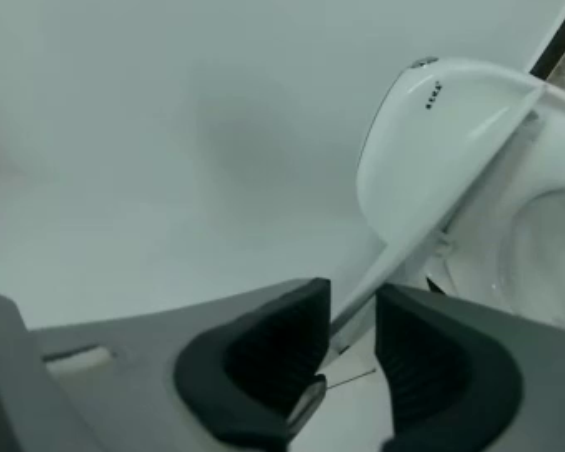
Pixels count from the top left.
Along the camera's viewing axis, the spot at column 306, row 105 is 620 millimetres out.
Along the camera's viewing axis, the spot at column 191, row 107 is 652 millimetres out.
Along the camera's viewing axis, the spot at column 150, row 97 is 629 millimetres out.
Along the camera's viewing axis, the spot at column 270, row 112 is 648 millimetres out.
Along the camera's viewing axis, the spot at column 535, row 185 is 230 millimetres out.
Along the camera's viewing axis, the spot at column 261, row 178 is 870 millimetres out.
